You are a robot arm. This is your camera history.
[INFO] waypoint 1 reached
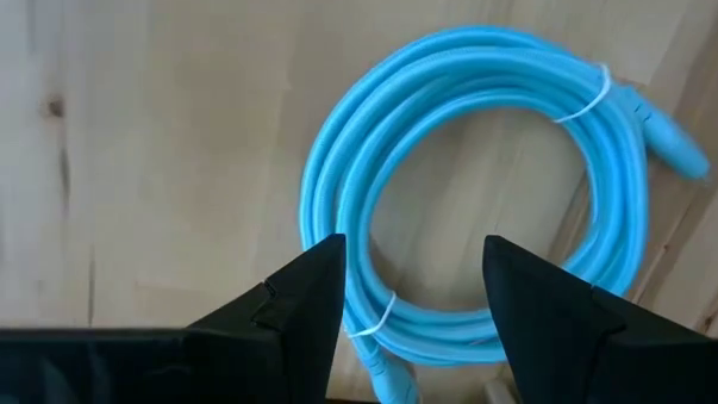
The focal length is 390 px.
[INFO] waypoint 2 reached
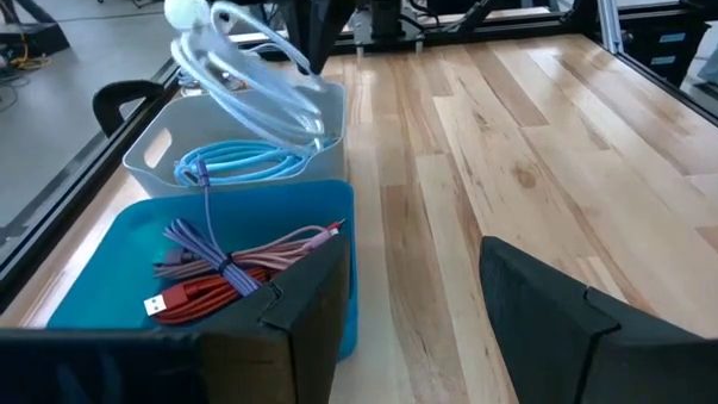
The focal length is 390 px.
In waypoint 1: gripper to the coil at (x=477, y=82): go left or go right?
right

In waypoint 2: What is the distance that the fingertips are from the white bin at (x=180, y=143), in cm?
41.4 cm

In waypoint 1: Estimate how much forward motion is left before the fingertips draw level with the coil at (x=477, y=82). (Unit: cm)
4.0 cm

